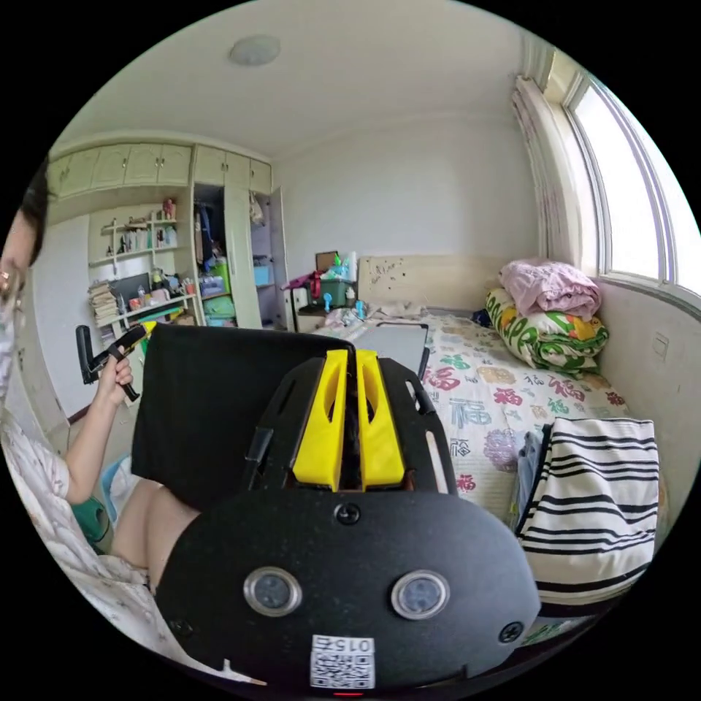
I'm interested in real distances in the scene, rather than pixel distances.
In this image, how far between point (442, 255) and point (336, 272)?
123.0 centimetres

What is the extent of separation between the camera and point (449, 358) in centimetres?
105.8

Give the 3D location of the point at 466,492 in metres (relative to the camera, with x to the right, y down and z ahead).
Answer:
(0.264, 0.312, 0.373)

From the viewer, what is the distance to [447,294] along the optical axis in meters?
2.079

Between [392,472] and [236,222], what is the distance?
3.277m

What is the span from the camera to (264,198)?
2.524 meters

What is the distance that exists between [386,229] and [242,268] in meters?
1.977

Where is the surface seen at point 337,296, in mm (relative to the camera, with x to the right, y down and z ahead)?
(-166, -714, 2355)

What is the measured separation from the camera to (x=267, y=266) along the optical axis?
9.701 feet

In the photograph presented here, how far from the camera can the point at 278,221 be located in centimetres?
267.1

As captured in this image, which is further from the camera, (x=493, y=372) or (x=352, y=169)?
(x=352, y=169)

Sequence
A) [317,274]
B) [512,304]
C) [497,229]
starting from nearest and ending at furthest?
[512,304] < [497,229] < [317,274]

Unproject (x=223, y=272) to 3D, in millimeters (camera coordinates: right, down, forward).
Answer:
(-1713, -1130, 2311)

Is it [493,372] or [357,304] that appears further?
[357,304]

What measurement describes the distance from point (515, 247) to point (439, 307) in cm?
109.9

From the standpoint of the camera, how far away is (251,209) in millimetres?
2402

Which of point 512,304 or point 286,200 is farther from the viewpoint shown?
point 286,200

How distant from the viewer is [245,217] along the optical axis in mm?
2314

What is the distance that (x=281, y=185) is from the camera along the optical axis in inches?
95.80

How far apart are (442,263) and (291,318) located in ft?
6.360

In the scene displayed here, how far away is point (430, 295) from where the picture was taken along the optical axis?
2.165 meters

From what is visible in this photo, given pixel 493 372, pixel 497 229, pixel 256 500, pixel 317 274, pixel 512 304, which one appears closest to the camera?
pixel 256 500

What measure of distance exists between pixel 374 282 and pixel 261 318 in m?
2.001
